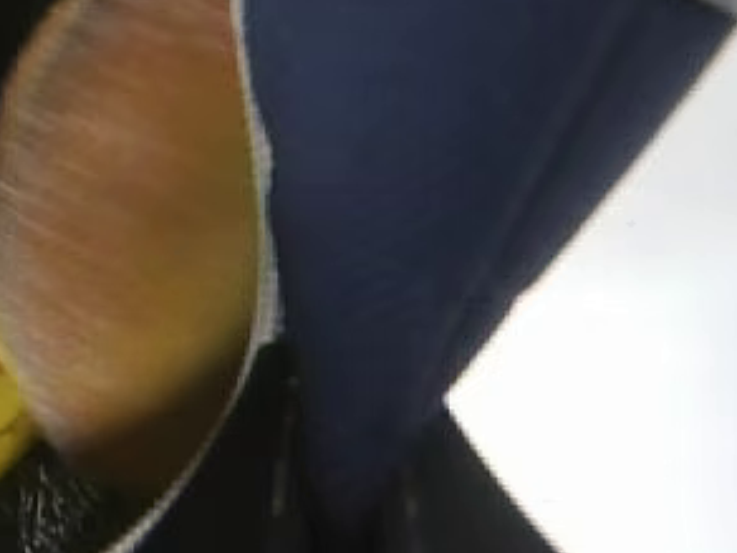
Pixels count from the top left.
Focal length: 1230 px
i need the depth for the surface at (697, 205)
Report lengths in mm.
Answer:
338 mm.
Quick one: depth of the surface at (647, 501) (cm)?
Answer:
34.4 cm.
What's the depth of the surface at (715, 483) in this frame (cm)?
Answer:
34.3 cm.
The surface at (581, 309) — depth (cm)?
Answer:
34.2 cm.
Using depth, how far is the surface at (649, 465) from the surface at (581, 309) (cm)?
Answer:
4.6 cm.
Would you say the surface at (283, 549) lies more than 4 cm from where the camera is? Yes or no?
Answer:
Yes.
